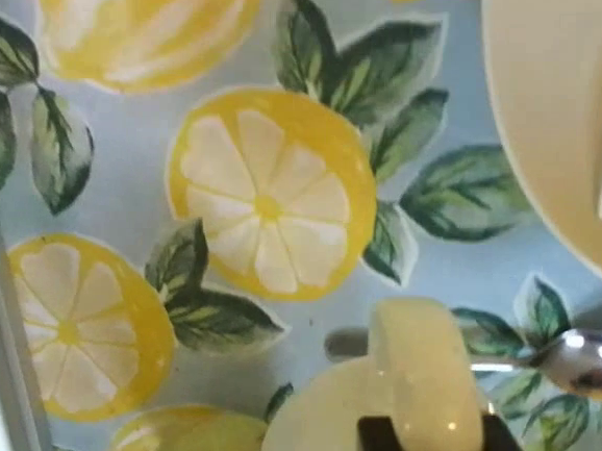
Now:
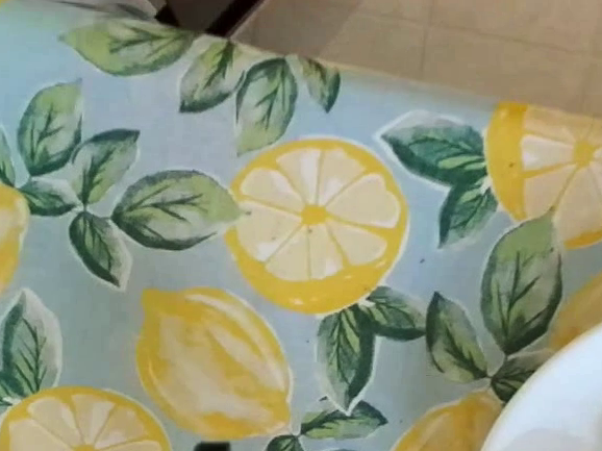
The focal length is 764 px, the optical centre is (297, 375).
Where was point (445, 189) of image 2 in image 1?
out of view
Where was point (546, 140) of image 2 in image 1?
out of view
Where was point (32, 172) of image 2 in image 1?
out of view
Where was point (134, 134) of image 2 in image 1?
out of view
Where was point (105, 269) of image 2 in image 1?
out of view
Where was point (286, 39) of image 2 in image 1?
out of view
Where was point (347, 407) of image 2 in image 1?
out of view
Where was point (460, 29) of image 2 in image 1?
out of view
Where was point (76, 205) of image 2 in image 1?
out of view
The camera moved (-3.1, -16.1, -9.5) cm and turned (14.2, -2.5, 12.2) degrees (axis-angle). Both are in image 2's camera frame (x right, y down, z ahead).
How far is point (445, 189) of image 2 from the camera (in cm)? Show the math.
In image 1: out of view, so can't triangulate
Estimated depth ≈ 32.9 cm
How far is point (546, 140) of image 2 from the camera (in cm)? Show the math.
In image 1: out of view, so can't triangulate
Estimated depth ≈ 32.7 cm
